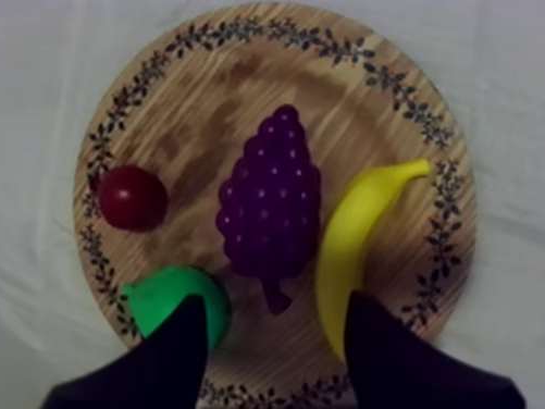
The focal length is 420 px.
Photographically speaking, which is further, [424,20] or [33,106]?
[33,106]

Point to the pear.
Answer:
[174,301]

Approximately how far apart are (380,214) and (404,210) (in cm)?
2.9

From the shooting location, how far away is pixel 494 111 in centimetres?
27.5

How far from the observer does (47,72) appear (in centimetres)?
36.5

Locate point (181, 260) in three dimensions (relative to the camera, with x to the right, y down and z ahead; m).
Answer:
(-0.075, 0.046, 0.337)

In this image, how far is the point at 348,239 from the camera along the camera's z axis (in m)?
0.270

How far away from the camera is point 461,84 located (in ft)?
0.918

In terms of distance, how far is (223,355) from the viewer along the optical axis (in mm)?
329

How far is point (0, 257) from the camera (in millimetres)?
392

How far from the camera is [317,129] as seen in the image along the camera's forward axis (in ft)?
1.005

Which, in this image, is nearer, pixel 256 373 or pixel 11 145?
pixel 256 373

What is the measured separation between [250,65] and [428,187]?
159 mm

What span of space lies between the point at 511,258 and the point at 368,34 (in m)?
0.197

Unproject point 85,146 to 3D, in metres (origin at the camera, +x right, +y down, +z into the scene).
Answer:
(-0.164, -0.052, 0.342)

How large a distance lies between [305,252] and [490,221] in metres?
0.141

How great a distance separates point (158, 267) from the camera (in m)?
0.341

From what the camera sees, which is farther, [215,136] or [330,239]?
[215,136]
